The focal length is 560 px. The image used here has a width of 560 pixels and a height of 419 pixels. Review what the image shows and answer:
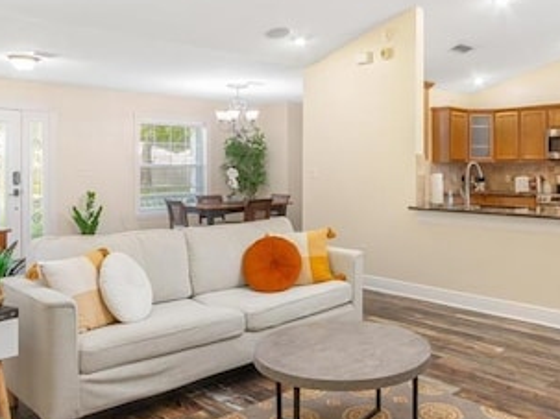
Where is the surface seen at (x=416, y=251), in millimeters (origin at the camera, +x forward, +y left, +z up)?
(5338, -1344, -406)

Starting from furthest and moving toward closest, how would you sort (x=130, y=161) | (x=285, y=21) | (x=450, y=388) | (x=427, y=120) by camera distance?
1. (x=130, y=161)
2. (x=427, y=120)
3. (x=285, y=21)
4. (x=450, y=388)

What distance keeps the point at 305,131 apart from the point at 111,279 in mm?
3633

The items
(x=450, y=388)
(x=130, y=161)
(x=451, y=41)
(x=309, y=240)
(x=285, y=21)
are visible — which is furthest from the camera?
(x=130, y=161)

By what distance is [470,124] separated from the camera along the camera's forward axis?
7.67 metres

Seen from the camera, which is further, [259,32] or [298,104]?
[298,104]

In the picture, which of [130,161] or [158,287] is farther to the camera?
[130,161]

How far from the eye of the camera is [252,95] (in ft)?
29.1

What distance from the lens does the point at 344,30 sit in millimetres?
5443

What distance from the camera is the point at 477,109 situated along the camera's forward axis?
26.0 feet

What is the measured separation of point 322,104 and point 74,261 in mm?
3611

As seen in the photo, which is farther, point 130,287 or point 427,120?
point 427,120

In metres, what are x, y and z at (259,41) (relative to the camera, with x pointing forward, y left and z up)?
(5.54, 0.19, 1.69)

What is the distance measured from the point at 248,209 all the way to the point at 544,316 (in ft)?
13.6

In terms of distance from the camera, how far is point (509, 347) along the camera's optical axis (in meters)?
3.85

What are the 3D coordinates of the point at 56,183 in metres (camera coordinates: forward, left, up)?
(7.82, 2.88, 0.38)

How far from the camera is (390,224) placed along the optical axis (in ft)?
18.2

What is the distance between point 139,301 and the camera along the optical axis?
3.29 m

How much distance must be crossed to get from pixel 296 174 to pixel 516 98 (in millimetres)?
3796

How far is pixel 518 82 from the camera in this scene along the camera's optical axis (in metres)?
7.75

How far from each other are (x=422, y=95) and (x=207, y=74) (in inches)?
123

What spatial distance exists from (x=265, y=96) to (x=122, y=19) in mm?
4306

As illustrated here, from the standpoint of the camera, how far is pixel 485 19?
5.59 m
